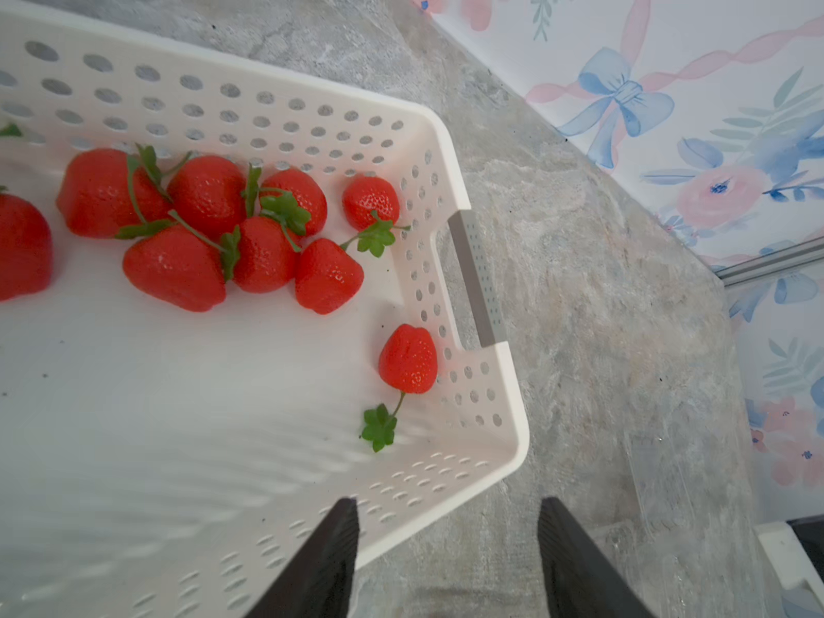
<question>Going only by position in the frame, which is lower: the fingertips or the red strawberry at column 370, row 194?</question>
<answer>The fingertips.</answer>
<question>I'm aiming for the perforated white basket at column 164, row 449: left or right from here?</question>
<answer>Left.</answer>
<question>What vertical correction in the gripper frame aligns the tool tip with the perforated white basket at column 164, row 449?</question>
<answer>4.5 centimeters down.</answer>
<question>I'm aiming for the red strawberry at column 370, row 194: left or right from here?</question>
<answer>Left.</answer>
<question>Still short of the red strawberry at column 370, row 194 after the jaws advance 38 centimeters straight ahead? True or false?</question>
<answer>False.</answer>
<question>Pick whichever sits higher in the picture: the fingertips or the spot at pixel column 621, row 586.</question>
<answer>The fingertips.</answer>
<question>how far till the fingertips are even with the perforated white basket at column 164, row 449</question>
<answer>About 6.3 centimeters.</answer>
